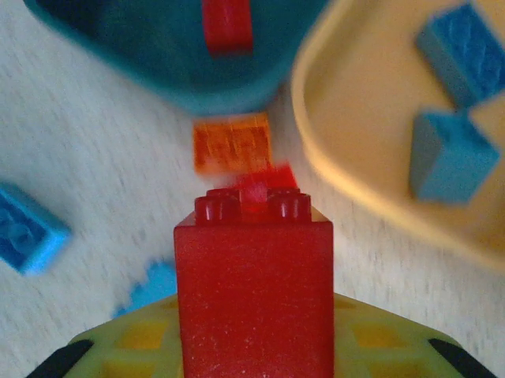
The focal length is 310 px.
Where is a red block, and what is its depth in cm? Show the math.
Position in the image: (255, 272)
Edge pixels: (177, 284), (332, 282)
Size in pixels = sqrt((332 - 177)^2 + (284 - 282)^2) = 155 px
Actual size ≈ 3.0 cm
Depth = focal length * actual size / size in pixels = 310 * 3.0 / 155 = 6.0 cm
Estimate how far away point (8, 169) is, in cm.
21.5
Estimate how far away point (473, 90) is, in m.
0.187
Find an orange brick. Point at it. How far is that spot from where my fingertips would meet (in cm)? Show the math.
Where the fingertips would meet: at (258, 306), depth ≈ 9.3 cm
Orange brick: at (232, 145), depth ≈ 19.1 cm
Ahead = object depth - fingertip depth = 19.1 - 9.3 = 9.8 cm
Right of the fingertips ≈ -1.4 cm
Down from the fingertips ≈ -6.3 cm
Distance = sqrt(ahead^2 + right^2 + down^2) = sqrt(9.8^2 + (-1.4)^2 + (-6.3)^2) = 11.7 cm
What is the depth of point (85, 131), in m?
0.217
